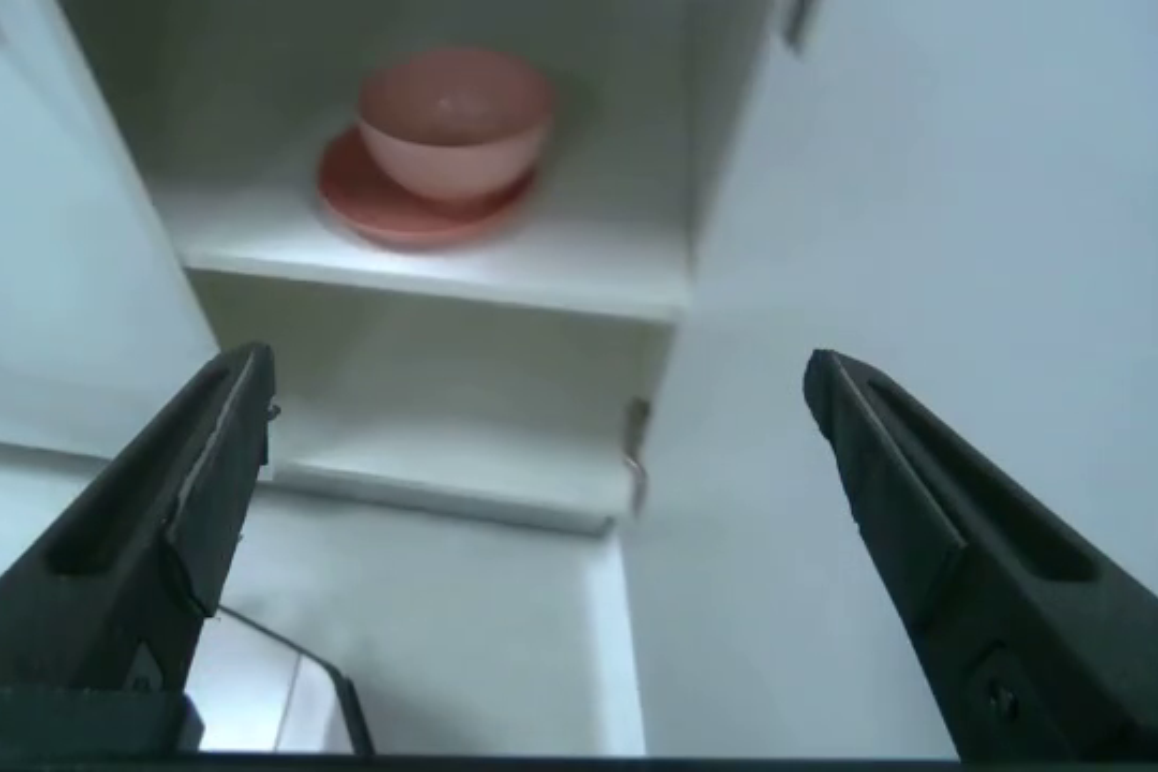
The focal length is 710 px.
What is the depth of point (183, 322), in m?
0.544
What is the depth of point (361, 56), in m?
0.691
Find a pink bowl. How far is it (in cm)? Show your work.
Position in the image: (455, 108)
Opposite edges: (362, 120), (548, 132)
Size in the image = √((548 − 362)² + (132 − 120)²) = 186 px
Real size ≈ 14.8 cm
Distance = focal length × real size ÷ size in the image = 710 × 14.8 ÷ 186 = 56.5 cm
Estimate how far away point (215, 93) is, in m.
0.655
